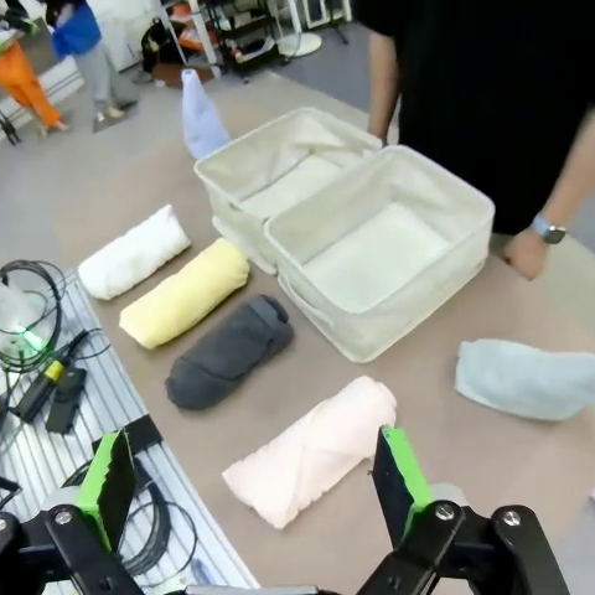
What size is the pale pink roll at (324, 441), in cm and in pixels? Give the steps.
Real size ≈ 22.1 cm
Edges: (247, 504), (389, 390)
Apparent size = sqrt((389 - 247)^2 + (504 - 390)^2) = 182 px
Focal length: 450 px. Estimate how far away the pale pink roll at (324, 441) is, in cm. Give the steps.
Depth = focal length * real size / apparent size = 450 * 22.1 / 182 = 54.6 cm
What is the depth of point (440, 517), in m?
0.092
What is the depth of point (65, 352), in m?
0.956
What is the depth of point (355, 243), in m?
0.754
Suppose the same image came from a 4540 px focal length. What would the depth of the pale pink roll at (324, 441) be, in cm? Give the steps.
Depth = focal length * real size / apparent size = 4540 * 22.1 / 182 = 551.3 cm
